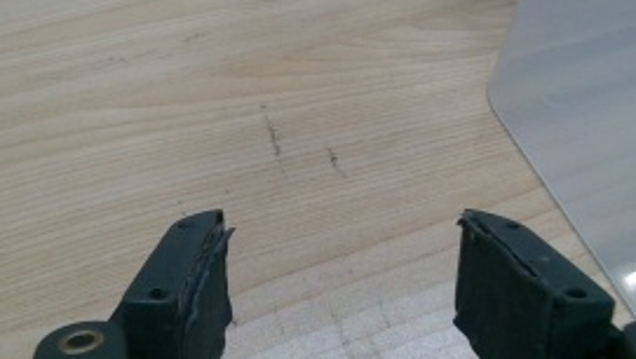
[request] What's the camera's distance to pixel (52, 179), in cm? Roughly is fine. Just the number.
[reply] 21
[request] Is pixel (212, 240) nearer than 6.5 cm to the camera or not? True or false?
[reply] false
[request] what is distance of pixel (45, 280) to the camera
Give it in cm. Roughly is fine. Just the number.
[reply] 18
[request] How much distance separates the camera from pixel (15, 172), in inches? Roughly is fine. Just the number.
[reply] 8
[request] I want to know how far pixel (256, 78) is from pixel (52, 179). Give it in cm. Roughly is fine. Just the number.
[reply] 10
